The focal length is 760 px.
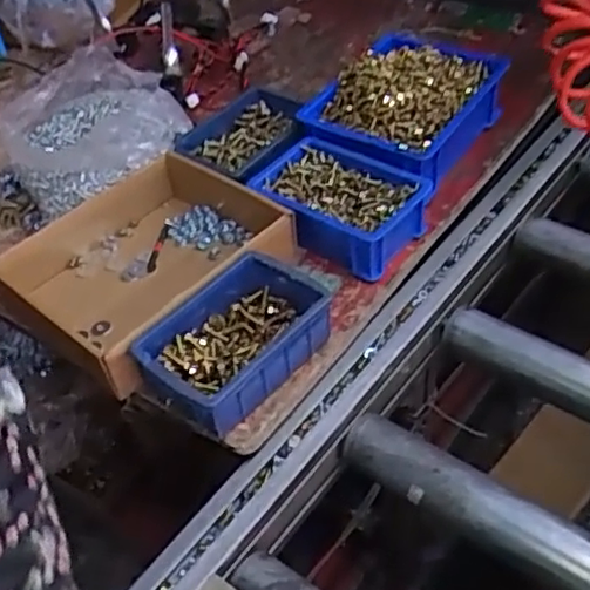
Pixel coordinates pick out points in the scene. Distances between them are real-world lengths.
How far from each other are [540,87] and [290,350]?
492 millimetres

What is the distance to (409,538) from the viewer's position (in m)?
1.258

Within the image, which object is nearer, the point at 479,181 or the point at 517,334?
the point at 517,334

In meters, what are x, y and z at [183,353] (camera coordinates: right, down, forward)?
(-0.088, 0.046, 0.596)

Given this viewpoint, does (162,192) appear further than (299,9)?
No

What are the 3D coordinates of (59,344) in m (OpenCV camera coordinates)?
(-0.186, 0.039, 0.593)

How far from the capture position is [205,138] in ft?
2.602

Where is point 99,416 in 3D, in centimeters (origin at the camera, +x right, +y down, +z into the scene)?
(-28.2, 17.5, 107.9)

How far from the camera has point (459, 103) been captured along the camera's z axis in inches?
29.65

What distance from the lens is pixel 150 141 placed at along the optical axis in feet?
2.475

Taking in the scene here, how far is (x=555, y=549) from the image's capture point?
21.22 inches

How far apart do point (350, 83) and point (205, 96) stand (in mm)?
223

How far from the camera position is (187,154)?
77.7 centimetres

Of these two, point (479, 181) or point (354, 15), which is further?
point (354, 15)

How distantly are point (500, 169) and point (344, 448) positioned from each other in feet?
1.174

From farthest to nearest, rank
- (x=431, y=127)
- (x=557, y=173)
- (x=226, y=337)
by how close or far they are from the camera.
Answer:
(x=557, y=173) > (x=431, y=127) > (x=226, y=337)

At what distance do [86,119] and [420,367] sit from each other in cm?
44.1

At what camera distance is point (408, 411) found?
2.442ft

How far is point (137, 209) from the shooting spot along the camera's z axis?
2.471 feet

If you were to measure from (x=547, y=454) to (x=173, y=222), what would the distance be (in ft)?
2.026

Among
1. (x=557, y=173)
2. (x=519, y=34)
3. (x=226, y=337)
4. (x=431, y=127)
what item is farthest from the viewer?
(x=519, y=34)

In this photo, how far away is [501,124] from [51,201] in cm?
48.9

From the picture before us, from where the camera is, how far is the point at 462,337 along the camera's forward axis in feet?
2.243
